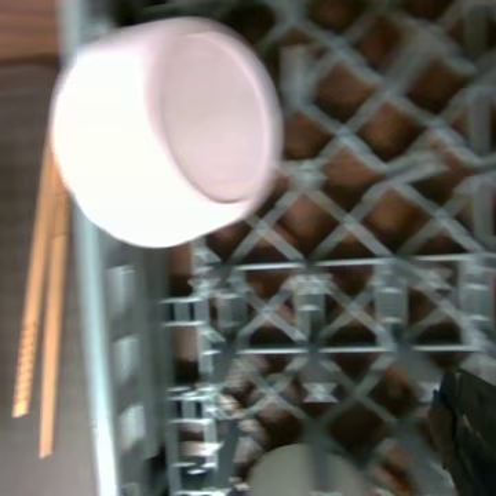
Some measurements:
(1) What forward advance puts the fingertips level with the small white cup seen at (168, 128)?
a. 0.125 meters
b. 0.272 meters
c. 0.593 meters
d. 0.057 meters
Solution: a. 0.125 meters
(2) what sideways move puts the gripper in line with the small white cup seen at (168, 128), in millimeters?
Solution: left 17 millimeters
